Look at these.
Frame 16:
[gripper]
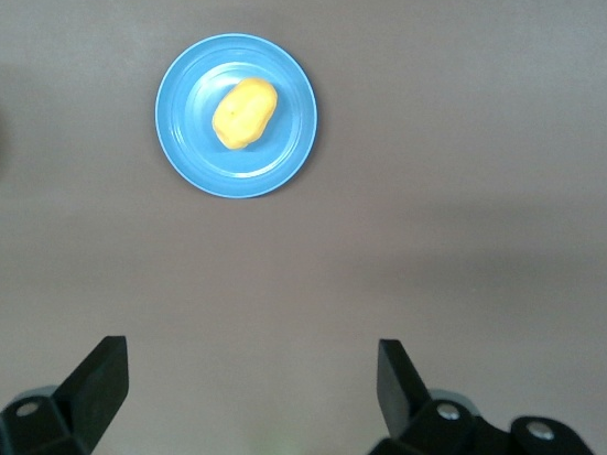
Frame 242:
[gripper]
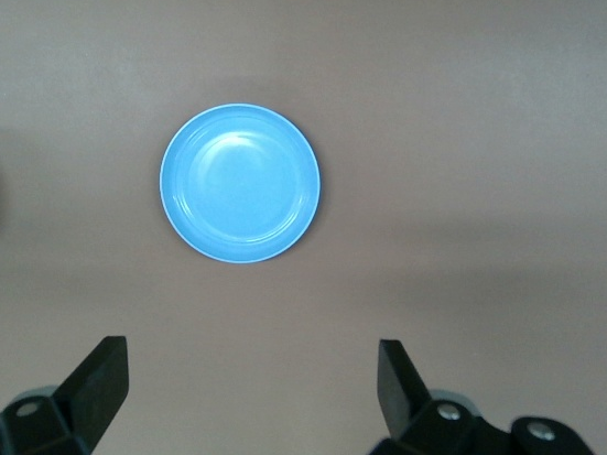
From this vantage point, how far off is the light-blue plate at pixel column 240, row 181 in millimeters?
545 mm
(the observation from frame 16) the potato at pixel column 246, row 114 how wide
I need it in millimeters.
60 mm
